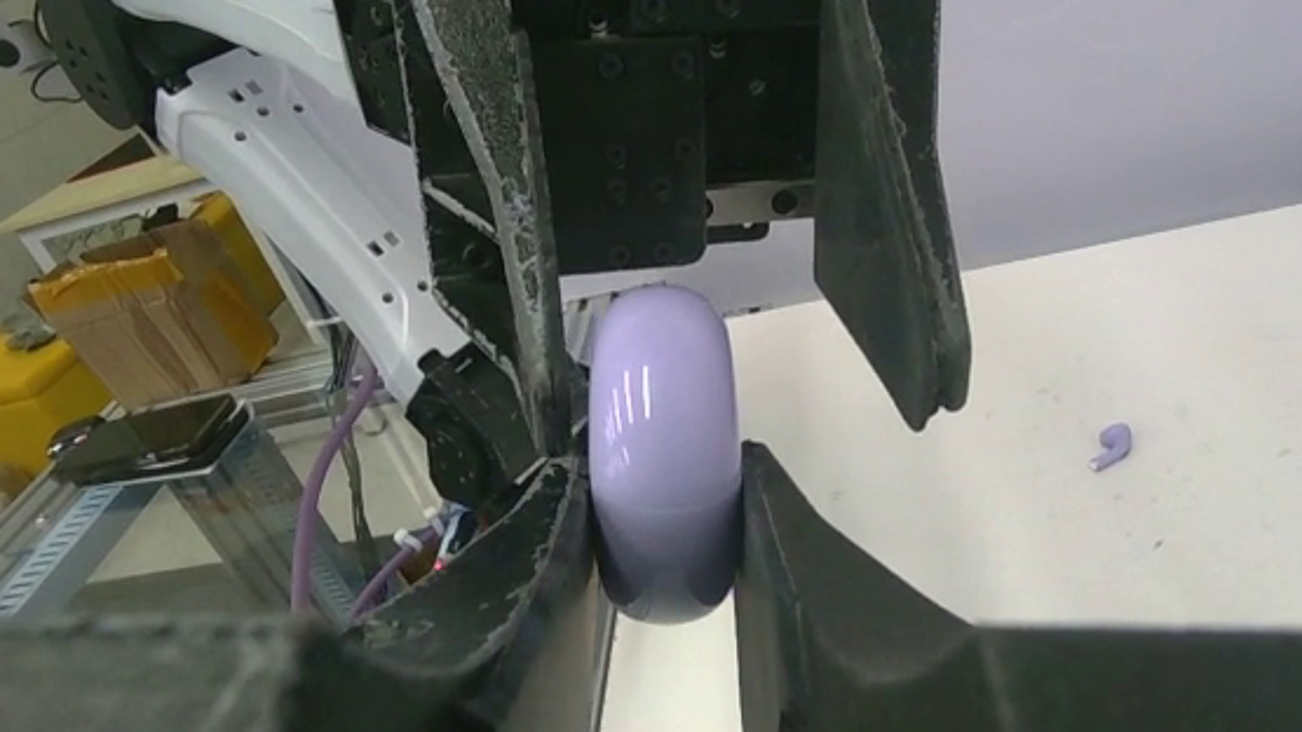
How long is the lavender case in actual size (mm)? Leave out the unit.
47
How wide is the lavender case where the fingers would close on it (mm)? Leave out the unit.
20
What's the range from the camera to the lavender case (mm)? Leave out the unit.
117
